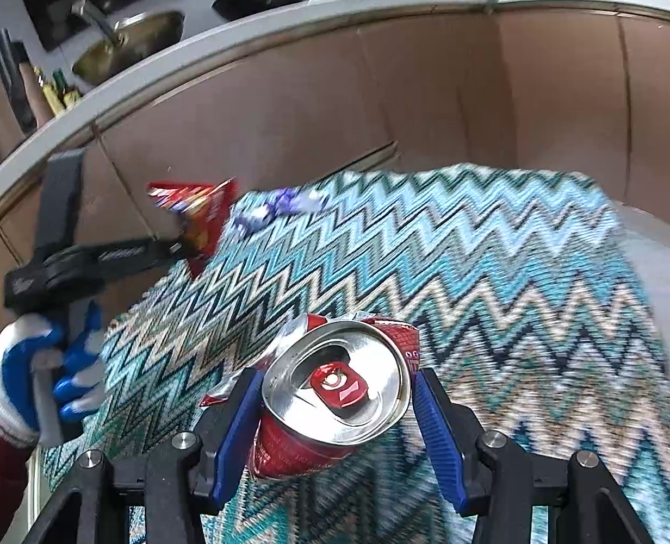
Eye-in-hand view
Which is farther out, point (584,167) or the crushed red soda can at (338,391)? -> Point (584,167).
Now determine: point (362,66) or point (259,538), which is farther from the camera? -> Point (362,66).
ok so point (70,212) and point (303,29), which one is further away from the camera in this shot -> Point (303,29).
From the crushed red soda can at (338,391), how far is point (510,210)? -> Around 0.315 m.
